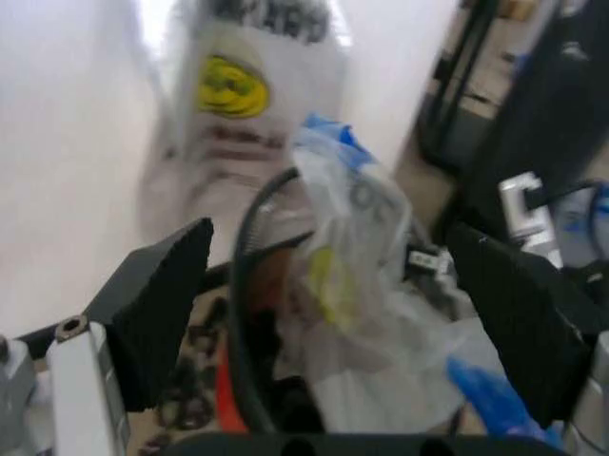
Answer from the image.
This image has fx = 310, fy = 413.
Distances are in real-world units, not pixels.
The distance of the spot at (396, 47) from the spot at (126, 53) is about 47.4 centimetres.
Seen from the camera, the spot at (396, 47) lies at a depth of 60.2 centimetres.
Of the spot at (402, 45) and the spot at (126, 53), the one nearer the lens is the spot at (126, 53).
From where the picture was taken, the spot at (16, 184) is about 36.7 centimetres away.
